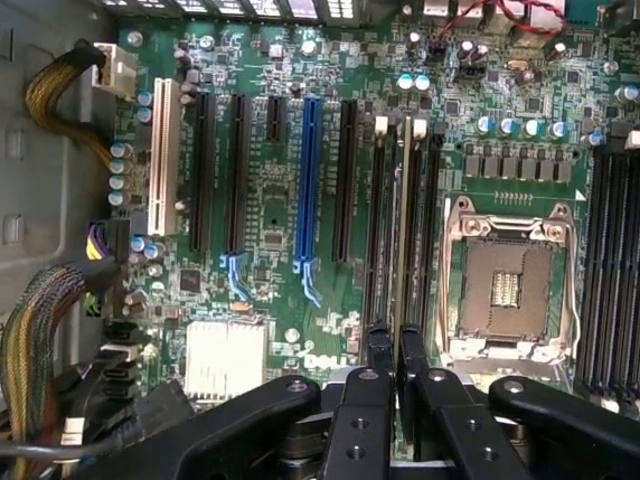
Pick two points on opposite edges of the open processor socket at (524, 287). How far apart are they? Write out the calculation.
True size: about 7.7 cm
Edge pixels: (438, 282), (576, 291)
Size in the image = sqrt((576 - 438)^2 + (291 - 282)^2) = 138 px
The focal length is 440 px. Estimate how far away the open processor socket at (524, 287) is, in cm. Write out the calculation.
Distance = focal length * true size / size in the image = 440 * 7.7 / 138 = 24.6 cm
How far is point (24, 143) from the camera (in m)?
0.197
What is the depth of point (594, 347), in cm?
25.2
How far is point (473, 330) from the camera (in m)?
0.251
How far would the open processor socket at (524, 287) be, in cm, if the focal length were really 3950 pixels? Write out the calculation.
Distance = focal length * true size / size in the image = 3950 * 7.7 / 138 = 220.4 cm
